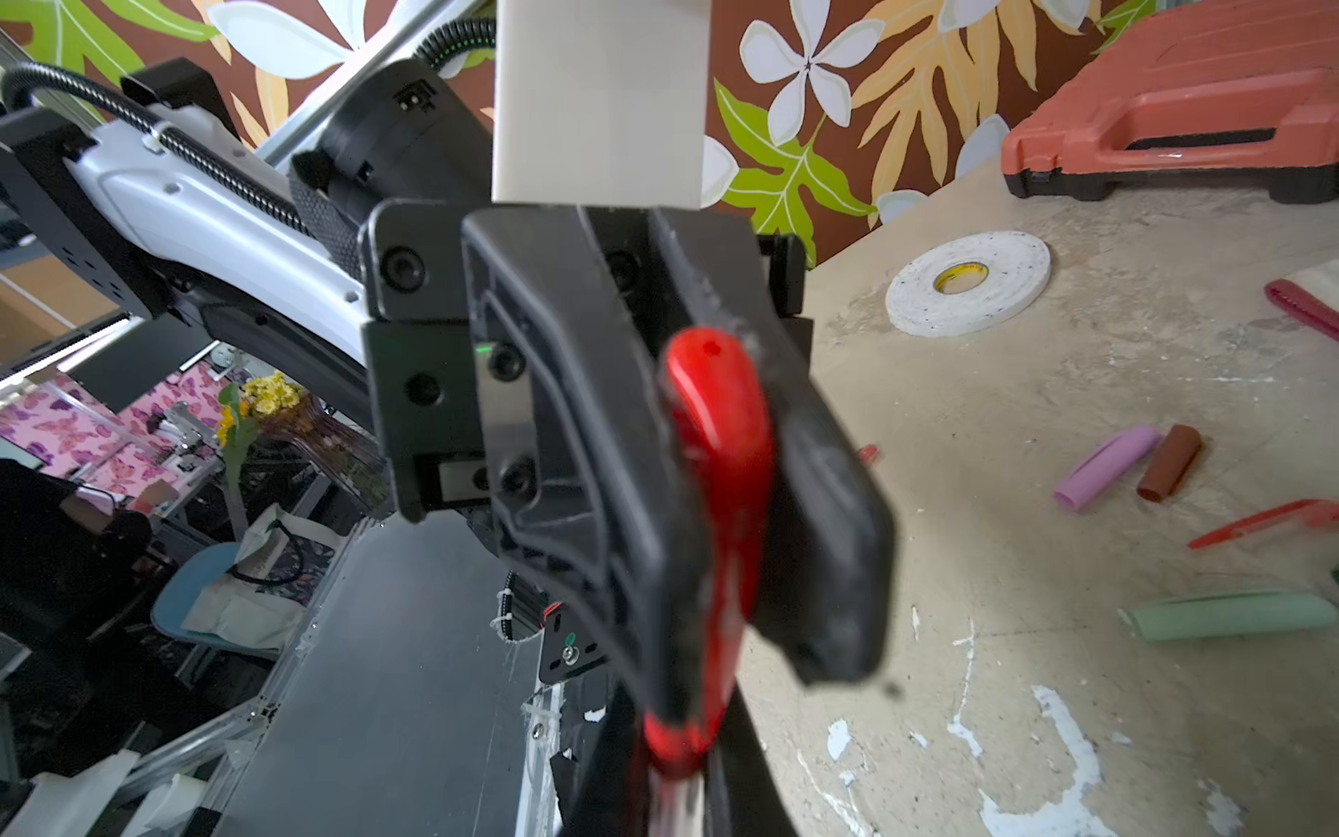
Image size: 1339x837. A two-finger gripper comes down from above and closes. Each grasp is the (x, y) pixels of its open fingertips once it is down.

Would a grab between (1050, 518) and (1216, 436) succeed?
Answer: Yes

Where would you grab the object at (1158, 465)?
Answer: [[1062, 529], [1183, 417]]

